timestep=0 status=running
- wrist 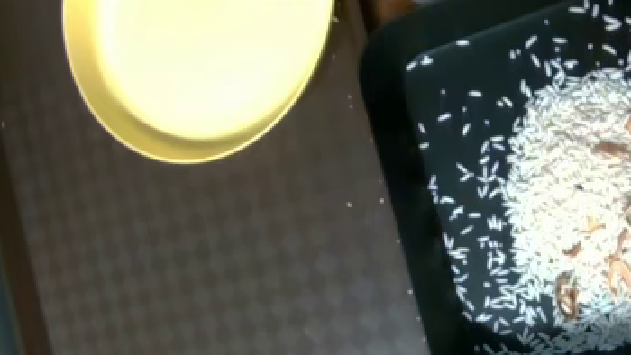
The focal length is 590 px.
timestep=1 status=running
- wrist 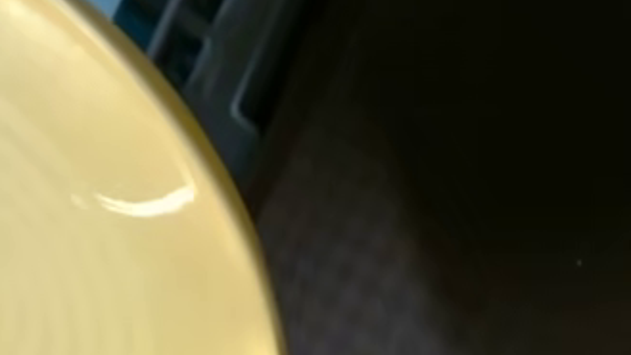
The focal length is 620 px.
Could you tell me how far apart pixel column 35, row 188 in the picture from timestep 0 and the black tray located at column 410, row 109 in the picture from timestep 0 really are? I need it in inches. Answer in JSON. {"value_in": 10.8}
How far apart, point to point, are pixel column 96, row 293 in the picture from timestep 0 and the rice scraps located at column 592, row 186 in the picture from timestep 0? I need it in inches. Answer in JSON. {"value_in": 12.5}
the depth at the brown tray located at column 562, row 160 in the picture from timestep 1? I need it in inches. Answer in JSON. {"value_in": 11.7}
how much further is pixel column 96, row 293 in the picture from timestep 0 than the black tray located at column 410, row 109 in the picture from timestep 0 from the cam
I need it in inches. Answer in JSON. {"value_in": 3.7}
